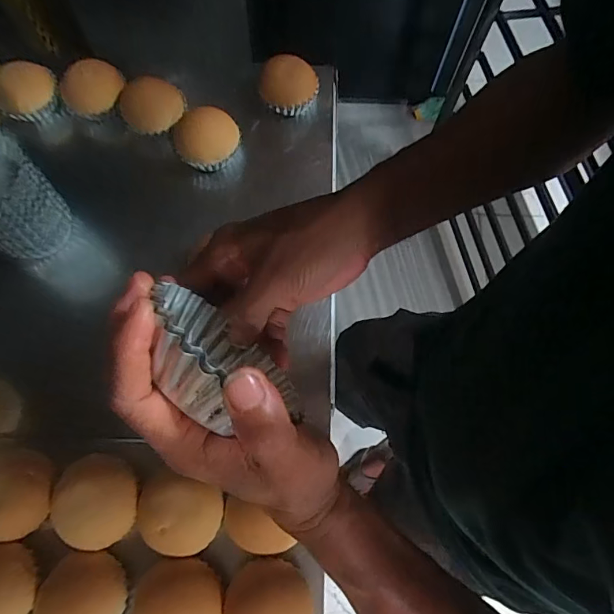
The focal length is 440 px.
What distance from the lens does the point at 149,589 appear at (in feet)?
1.40

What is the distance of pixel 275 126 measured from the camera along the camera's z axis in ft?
2.18

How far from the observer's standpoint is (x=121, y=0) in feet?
3.92

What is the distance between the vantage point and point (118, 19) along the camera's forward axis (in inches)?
49.83

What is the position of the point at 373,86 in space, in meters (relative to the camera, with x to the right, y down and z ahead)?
(0.240, -0.792, 1.569)

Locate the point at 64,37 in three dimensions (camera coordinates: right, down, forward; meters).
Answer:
(-0.749, -0.835, 1.351)

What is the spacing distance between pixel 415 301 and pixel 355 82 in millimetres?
825

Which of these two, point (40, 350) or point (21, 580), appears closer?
point (21, 580)

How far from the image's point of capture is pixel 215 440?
0.20 meters

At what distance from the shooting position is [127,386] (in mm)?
187

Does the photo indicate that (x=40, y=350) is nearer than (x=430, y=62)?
Yes

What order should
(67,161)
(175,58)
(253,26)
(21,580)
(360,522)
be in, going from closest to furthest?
(360,522), (21,580), (67,161), (253,26), (175,58)

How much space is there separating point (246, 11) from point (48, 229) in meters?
0.95

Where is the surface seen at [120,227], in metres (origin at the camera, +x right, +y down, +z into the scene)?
(-0.352, -0.149, 0.822)

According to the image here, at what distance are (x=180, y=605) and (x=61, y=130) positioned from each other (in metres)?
0.66

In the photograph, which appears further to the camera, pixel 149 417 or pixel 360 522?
pixel 360 522

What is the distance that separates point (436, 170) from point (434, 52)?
1.38 meters

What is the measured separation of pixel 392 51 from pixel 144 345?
157.6 centimetres

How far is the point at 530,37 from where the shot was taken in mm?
998

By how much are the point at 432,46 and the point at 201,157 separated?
1170 millimetres

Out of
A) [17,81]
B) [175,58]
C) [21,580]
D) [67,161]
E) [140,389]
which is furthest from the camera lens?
[175,58]

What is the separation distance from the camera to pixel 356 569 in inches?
9.15

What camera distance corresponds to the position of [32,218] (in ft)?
1.70
